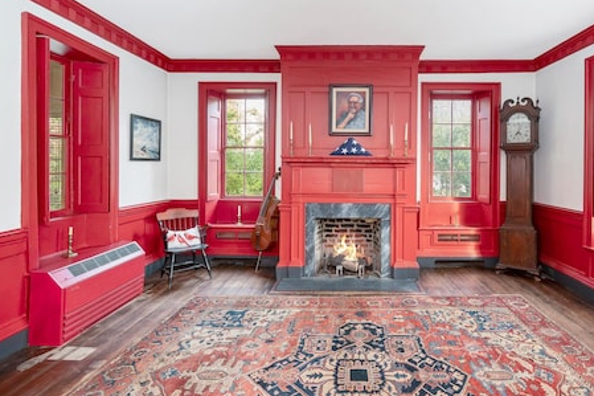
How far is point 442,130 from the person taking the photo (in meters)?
5.40

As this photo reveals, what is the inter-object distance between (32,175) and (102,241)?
4.37 ft

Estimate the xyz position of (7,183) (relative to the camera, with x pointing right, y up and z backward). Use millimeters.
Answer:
(-2347, 130, -3224)

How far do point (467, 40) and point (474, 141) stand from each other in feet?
5.70

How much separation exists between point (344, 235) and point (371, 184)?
0.87 meters

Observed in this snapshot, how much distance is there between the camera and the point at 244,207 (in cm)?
588

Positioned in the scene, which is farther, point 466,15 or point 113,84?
point 113,84

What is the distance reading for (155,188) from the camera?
5.51 metres

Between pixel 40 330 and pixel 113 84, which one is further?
pixel 113 84

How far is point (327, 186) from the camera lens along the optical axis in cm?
468

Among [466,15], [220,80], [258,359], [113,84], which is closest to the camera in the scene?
[258,359]

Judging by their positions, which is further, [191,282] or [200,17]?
[191,282]

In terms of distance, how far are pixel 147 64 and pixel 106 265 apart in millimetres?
2888

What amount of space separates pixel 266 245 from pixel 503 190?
12.3ft

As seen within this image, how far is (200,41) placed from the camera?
4.78 meters

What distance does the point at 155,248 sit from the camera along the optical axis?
554cm

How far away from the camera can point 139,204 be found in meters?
5.15

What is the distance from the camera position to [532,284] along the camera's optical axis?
429cm

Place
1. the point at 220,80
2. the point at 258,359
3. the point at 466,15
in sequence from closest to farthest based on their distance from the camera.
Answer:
the point at 258,359, the point at 466,15, the point at 220,80

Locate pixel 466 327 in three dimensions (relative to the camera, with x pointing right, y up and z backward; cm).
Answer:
(165, -125, -318)

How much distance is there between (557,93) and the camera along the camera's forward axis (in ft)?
14.2

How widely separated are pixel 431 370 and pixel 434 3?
333cm

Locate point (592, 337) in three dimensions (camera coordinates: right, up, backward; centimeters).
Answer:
(270, -127, -285)
